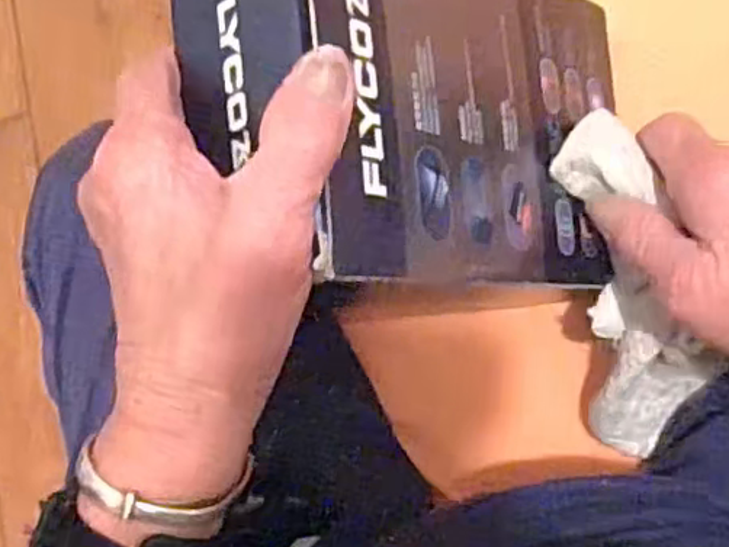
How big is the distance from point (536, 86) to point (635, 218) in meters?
0.072

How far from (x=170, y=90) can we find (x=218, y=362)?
0.328 ft

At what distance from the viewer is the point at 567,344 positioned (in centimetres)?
42.6

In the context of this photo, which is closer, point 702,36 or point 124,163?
point 124,163

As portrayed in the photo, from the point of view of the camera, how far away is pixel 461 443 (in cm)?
43.0

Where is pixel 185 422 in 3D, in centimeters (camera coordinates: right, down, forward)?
(-5.4, 4.5, 25.9)

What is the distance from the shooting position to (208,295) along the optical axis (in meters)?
0.251

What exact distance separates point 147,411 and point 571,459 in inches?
9.49

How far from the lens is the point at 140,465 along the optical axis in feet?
0.858

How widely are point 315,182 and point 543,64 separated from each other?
6.17 inches

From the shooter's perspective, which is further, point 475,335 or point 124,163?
point 475,335

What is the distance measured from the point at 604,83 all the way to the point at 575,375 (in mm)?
143

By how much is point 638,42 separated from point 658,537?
25.8 cm

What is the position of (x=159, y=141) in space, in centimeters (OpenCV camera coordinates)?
(-6.2, -4.0, 26.7)

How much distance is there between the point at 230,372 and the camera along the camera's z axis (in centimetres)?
25.5

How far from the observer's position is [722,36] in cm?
42.9

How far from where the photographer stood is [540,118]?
356mm

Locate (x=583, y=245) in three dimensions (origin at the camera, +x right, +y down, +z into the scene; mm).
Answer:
(95, -12, 365)

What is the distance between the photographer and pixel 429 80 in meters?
0.301

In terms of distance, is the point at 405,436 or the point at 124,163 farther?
the point at 405,436

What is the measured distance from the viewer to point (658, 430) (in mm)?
404
